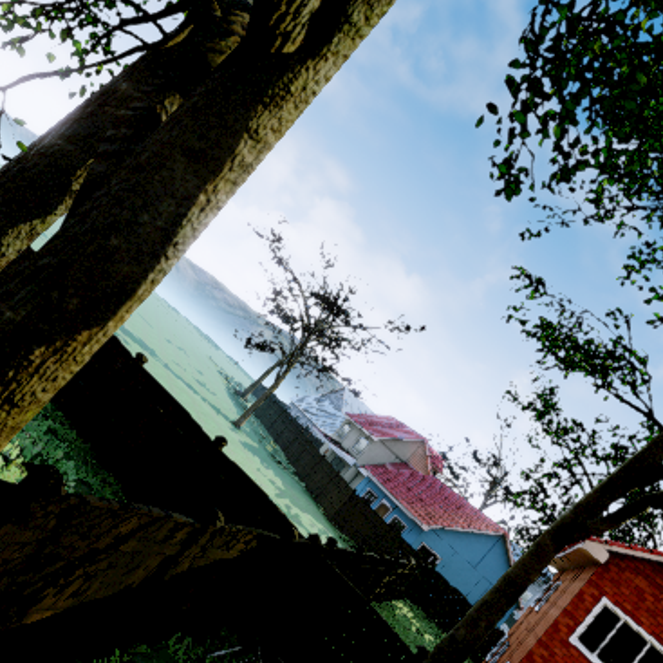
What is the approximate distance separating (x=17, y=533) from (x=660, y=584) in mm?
14921

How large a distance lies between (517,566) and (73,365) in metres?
13.0

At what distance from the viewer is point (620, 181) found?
1534 centimetres

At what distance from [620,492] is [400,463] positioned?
141ft

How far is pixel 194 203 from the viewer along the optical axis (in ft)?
7.25

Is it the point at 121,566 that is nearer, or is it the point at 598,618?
the point at 121,566

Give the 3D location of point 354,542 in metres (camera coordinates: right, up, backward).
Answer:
(1.41, -12.80, -34.09)

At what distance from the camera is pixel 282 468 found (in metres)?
39.7

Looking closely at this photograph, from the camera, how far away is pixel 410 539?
3614 centimetres

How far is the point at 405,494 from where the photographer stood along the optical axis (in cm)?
4047

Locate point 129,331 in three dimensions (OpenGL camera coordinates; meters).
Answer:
(-13.93, -0.11, -39.94)

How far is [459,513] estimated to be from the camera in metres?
38.9

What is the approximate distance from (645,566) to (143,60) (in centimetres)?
1548

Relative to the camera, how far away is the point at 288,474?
3939cm

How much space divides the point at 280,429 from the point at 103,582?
4521 centimetres

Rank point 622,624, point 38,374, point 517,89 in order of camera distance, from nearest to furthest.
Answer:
1. point 38,374
2. point 517,89
3. point 622,624

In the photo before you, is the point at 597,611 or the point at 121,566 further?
the point at 597,611

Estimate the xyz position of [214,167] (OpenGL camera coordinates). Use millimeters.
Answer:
(-443, 613, -2223)

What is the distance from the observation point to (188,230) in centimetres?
224

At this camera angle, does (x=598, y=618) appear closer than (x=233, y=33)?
No

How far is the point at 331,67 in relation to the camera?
8.15ft

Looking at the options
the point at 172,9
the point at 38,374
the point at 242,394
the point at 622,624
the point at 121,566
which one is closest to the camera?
the point at 38,374

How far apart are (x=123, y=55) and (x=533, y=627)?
18.5m
